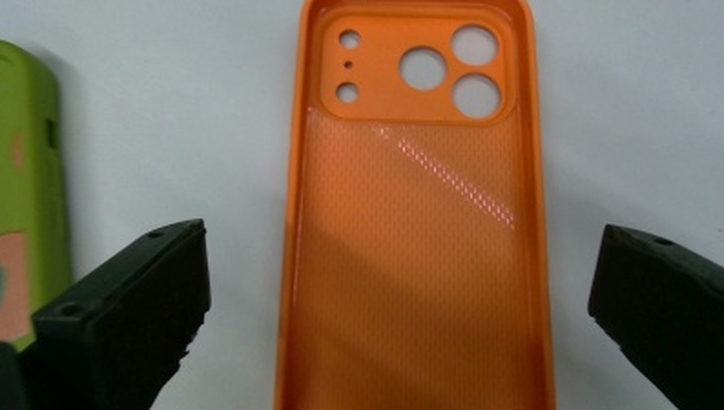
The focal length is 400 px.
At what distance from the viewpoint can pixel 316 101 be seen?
13.0 centimetres

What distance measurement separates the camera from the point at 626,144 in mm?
125

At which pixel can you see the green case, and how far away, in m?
(15,184), 0.114 m

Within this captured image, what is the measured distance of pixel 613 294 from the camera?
0.083m

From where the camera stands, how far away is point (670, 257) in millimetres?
71

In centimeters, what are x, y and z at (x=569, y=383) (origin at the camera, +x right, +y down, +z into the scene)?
(5.8, 5.0, 11.1)

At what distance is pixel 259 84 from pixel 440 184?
6.8 centimetres

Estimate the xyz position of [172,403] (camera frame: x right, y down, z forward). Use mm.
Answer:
(-54, 56, 111)

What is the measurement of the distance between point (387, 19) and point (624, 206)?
97 mm

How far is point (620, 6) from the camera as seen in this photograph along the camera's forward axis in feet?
0.443

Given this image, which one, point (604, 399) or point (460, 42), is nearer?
point (604, 399)

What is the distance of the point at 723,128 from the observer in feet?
0.411

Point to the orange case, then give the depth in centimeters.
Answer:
(414,223), 12.1 centimeters

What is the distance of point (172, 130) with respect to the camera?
0.420ft

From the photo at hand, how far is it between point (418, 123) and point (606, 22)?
74 mm

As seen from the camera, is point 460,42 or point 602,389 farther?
point 460,42

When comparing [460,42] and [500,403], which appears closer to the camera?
[500,403]

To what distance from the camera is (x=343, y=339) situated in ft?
0.375

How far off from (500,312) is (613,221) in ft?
0.147
